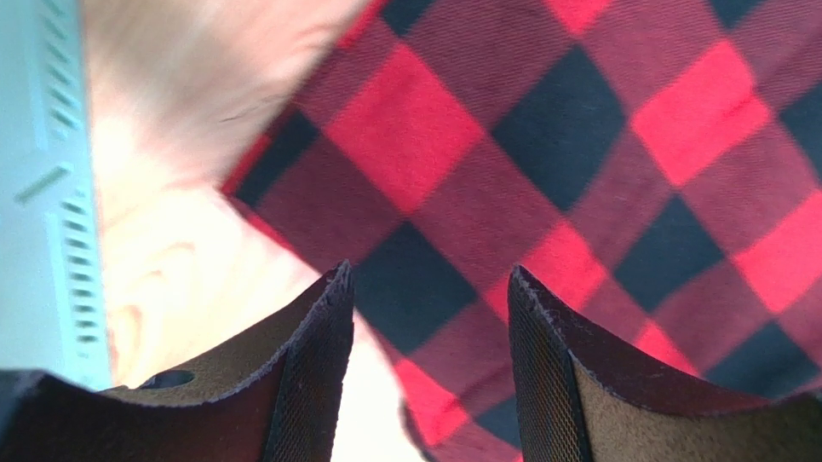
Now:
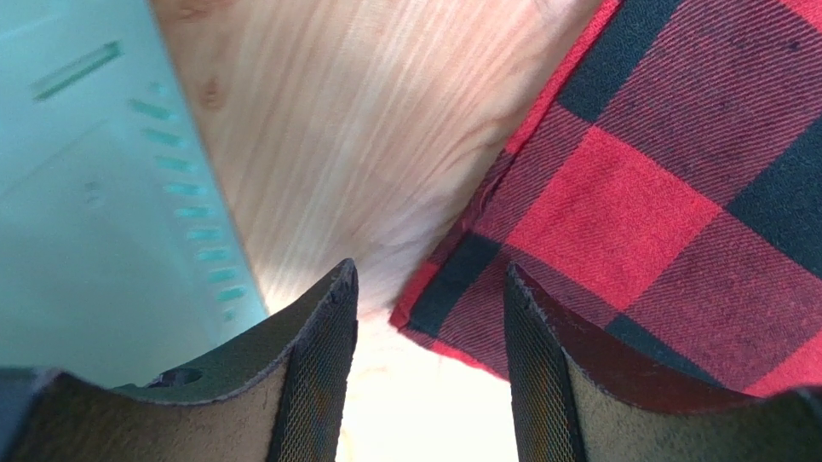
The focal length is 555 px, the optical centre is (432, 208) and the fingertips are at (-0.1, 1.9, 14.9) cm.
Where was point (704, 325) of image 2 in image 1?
[465, 230]
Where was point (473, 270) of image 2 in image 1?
[295, 153]
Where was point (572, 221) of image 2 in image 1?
[379, 125]
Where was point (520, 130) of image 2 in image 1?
[347, 35]
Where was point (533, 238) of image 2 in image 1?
[348, 134]
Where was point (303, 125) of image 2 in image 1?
out of view
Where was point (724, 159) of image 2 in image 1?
[489, 92]
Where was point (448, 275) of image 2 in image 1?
[274, 154]
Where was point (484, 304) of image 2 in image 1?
[299, 187]
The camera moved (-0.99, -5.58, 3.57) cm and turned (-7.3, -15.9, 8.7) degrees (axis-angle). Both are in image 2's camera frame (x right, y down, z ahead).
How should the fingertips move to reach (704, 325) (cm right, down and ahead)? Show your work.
In image 1: (465, 230)
Lens distortion: small
Corrected for the turn = (465, 230) rotated by (7.3, 15.9, -8.7) degrees = (624, 140)
Shift in y = 140 - 325 = -185 px
Pixels from centre = 140 - 208 = -68 px
Depth = (focal length · move down - pixels from centre · move ahead) / shift = (555 · (-5.58) - (-68) · 3.57) / (-185) = (-3096.9 - (-242.76)) / (-185) = -2854.14 / (-185) = 15.4 cm
Right of the camera = (x - centre x) · depth / focal length = (704 - 432) · 15.4 / 555 = 7.5 cm
Down from the camera = (y - centre y) · depth / focal length = (325 - 208) · 15.4 / 555 = 3.2 cm
Offset = (right, down, depth) - fingertips = (7.5, 3.2, 15.4) - (-0.1, 1.9, 14.9) = (7.6, 1.3, 0.5) cm
Would closing now pinch that exact spot? no
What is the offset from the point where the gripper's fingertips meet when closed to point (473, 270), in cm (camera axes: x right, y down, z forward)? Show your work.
In image 1: (295, 153)
Lens distortion: small
Corrected for the turn = (295, 153) rotated by (7.3, 15.9, -8.7) degrees = (438, 93)
Shift in y = 93 - 270 = -177 px
Pixels from centre = 93 - 208 = -115 px
Depth = (focal length · move down - pixels from centre · move ahead) / shift = (555 · (-5.58) - (-115) · 3.57) / (-177) = (-3096.9 - (-410.55)) / (-177) = -2686.35 / (-177) = 15.2 cm
Right of the camera = (x - centre x) · depth / focal length = (473 - 432) · 15.2 / 555 = 1.1 cm
Down from the camera = (y - centre y) · depth / focal length = (270 - 208) · 15.2 / 555 = 1.7 cm
Offset = (right, down, depth) - fingertips = (1.1, 1.7, 15.2) - (-0.1, 1.9, 14.9) = (1.2, -0.2, 0.3) cm
Would closing now pinch that exact spot? yes
